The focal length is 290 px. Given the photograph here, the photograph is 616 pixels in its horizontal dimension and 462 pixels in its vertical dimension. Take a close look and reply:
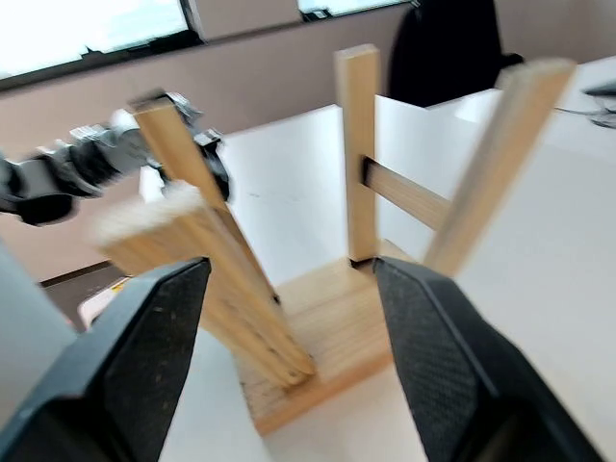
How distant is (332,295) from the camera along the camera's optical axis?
1.054 ft

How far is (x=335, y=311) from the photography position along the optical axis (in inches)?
11.95

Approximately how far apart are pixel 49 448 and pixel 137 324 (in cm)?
2.4

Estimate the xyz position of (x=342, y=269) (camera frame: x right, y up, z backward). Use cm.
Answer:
(4.7, -2.6, -34.7)

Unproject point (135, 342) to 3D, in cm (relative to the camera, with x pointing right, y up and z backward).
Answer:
(-3.4, -1.9, -6.0)

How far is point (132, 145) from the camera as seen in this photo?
1.143ft

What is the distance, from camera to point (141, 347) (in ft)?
0.20

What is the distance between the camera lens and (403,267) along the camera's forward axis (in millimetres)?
84

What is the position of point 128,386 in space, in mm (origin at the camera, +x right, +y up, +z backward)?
(-35, -28, -59)

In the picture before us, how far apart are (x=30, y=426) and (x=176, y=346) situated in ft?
0.10

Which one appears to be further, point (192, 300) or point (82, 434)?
point (192, 300)

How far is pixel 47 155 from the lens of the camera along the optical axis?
371 millimetres

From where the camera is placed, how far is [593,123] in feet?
1.92

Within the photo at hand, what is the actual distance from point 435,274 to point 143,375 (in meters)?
0.07

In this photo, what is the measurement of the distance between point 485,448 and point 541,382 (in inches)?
0.62

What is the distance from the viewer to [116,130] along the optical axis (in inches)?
13.64

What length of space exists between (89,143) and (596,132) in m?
0.85

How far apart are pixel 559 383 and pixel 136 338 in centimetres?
31.7

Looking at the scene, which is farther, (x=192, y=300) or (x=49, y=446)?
(x=192, y=300)

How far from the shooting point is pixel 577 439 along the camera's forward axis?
4.6 cm
